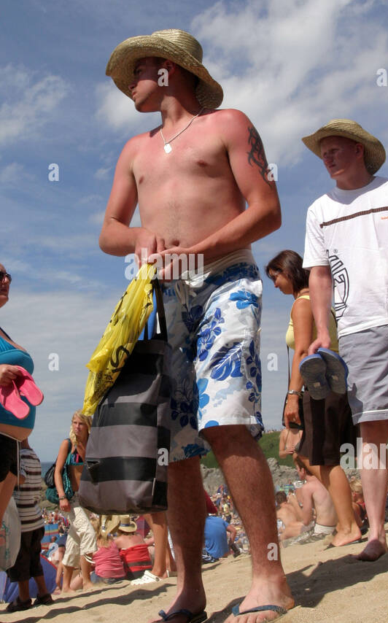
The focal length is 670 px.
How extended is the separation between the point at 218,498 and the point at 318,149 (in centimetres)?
1994

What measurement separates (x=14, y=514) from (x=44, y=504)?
33424mm

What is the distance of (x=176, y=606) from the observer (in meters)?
2.82

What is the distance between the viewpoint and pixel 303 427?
462 cm

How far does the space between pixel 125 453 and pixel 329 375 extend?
4.53 ft

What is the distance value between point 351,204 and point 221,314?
4.82 feet

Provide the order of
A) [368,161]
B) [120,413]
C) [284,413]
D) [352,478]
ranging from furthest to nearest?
[352,478], [284,413], [368,161], [120,413]

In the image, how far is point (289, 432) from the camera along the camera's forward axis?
269 inches

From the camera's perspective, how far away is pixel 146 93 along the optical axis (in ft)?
10.3

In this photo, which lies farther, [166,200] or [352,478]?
[352,478]

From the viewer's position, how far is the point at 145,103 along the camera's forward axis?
125 inches

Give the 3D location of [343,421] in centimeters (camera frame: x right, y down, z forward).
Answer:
(99, 73, 454)

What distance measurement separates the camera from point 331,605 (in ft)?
8.25

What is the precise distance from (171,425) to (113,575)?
4.53 m

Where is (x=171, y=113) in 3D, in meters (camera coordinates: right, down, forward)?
(-0.10, -0.93, 3.14)

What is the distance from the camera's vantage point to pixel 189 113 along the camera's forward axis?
315 centimetres

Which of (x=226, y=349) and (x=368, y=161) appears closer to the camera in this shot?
(x=226, y=349)

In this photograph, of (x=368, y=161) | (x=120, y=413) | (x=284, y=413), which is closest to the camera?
(x=120, y=413)

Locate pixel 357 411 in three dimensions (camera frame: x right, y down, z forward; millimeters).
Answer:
(845, 520, 3553)

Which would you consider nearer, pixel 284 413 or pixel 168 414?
pixel 168 414

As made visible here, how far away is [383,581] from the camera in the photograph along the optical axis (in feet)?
9.09

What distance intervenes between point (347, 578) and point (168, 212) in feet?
5.84

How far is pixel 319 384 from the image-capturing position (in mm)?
3453
